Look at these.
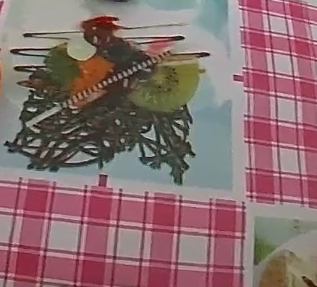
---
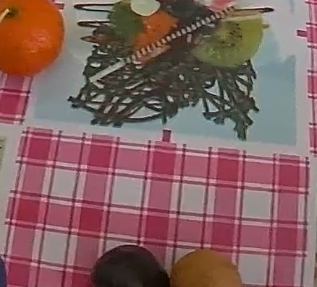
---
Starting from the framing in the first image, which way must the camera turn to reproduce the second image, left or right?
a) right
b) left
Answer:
b) left
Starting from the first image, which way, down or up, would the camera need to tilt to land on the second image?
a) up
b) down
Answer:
b) down
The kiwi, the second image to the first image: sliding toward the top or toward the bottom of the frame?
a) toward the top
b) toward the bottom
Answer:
b) toward the bottom
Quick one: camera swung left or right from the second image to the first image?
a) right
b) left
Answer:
a) right
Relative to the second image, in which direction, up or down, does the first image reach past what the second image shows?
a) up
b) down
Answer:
a) up
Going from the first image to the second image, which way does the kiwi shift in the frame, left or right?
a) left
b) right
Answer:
b) right
